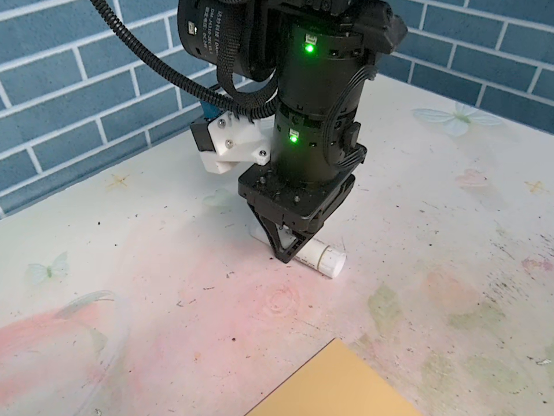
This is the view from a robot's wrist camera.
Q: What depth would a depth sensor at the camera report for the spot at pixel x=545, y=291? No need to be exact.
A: 0.37 metres
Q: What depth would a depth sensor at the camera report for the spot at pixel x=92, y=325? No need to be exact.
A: 0.33 metres
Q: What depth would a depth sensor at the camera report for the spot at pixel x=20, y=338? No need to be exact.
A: 0.32 metres
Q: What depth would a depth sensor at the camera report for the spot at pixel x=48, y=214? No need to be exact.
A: 0.44 metres
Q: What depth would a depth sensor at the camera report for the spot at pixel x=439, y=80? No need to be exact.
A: 0.72 metres
